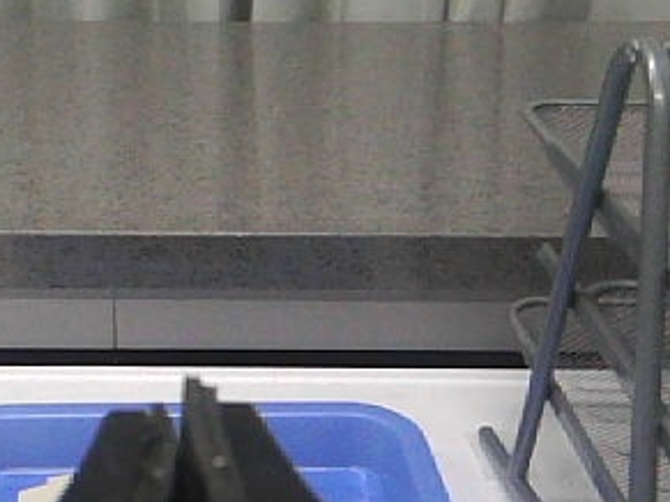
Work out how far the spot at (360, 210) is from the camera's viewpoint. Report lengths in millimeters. 752 mm
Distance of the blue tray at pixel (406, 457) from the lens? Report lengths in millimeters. 608 mm
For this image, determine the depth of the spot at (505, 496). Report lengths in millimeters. 634 mm
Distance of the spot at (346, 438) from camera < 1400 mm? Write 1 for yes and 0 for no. 1
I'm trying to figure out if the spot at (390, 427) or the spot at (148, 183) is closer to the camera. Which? The spot at (390, 427)
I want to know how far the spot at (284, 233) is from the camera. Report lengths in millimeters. 713 mm
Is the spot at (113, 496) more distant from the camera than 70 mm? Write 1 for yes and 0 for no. 1
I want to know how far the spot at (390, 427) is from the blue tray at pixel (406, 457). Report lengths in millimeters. 28 mm
